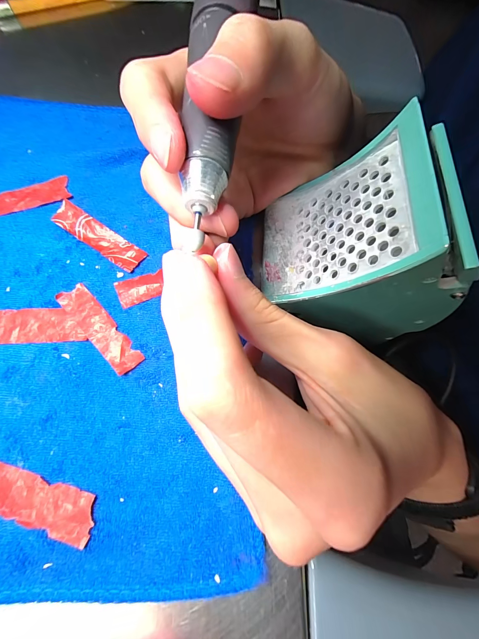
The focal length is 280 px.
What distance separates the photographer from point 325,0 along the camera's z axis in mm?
284

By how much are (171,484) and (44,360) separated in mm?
92

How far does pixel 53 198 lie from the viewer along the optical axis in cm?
17.6

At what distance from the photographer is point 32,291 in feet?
0.52

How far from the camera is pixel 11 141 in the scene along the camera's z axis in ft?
0.63

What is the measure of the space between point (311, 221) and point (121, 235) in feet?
0.38

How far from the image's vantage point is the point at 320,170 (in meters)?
0.17

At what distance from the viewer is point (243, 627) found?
0.12 m

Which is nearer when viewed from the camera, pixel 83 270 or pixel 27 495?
pixel 27 495

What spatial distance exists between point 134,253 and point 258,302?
0.10m

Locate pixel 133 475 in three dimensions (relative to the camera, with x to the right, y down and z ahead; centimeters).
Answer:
(-5.1, 7.4, 13.4)

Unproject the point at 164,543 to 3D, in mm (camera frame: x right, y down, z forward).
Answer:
(-34, 101, 126)

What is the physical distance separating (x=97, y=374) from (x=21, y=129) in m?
0.19

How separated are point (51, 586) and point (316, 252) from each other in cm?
19.7

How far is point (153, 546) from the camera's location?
0.412ft

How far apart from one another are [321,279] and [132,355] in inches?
4.29

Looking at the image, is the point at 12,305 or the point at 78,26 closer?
the point at 12,305

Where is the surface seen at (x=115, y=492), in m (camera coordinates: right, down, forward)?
(-0.058, 0.081, 0.132)

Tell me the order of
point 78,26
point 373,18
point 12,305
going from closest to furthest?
point 12,305
point 78,26
point 373,18

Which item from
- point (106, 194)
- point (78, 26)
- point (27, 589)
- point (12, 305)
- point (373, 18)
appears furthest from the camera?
point (373, 18)

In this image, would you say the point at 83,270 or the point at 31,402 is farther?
the point at 83,270

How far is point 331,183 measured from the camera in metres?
0.16

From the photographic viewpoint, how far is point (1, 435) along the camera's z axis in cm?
13.6
